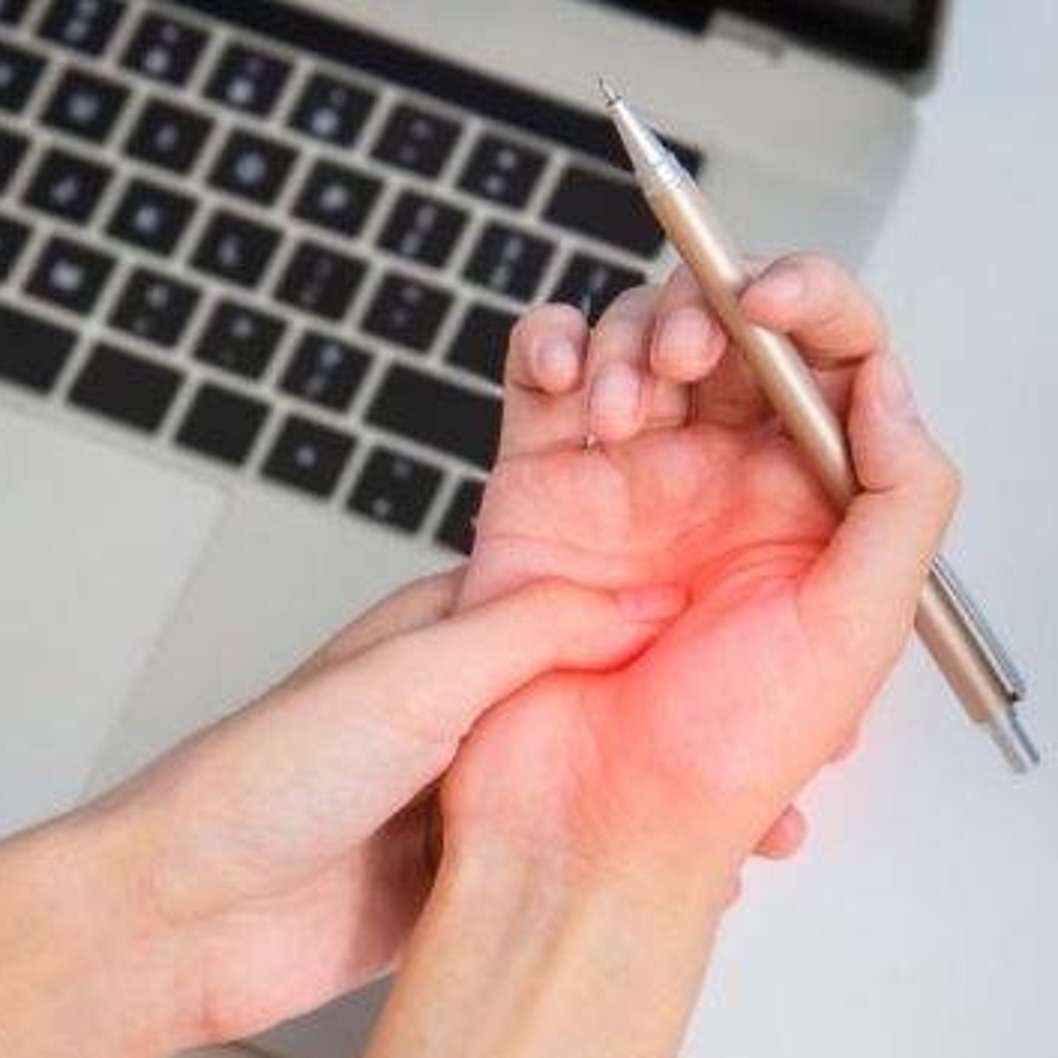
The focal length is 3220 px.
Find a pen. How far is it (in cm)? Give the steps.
Position in the image: (819, 436)
Opposite edges: (603, 88), (1035, 759)
Apparent span = sqrt((1035 - 603)^2 + (759 - 88)^2) = 798 px
Physical span: about 13.4 cm
Distance from the camera = focal length * physical span / apparent span = 3220 * 13.4 / 798 = 54.1 cm
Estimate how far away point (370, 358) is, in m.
0.640
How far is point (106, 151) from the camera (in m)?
0.663
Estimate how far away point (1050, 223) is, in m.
0.666
